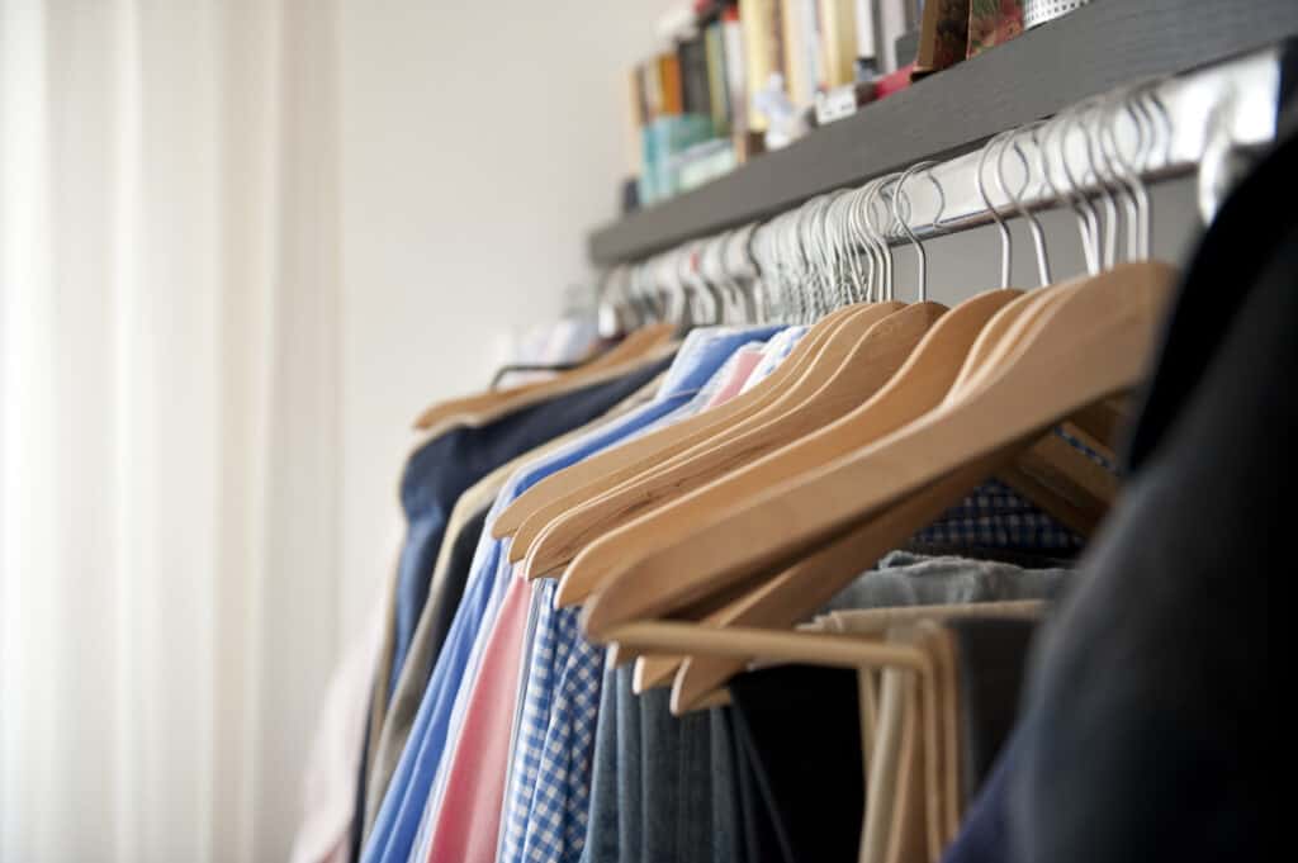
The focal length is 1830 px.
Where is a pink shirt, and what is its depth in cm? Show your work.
Location: (484, 744)
Edge pixels: (458, 861), (521, 581)
Size in pixels = √((521 − 458)² + (861 − 581)²) = 287 px
Real size ≈ 19.3 cm
Depth = focal length × real size ÷ size in pixels = 1830 × 19.3 ÷ 287 = 123.1 cm
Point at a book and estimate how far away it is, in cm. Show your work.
Location: (718, 77)
Edge pixels: (714, 20), (721, 137)
Size in pixels = √((721 − 714)² + (137 − 20)²) = 117 px
Real size ≈ 13.5 cm
Depth = focal length × real size ÷ size in pixels = 1830 × 13.5 ÷ 117 = 211.2 cm
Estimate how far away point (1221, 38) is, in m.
0.981
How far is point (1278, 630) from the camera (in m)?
0.688
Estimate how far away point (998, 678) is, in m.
0.869
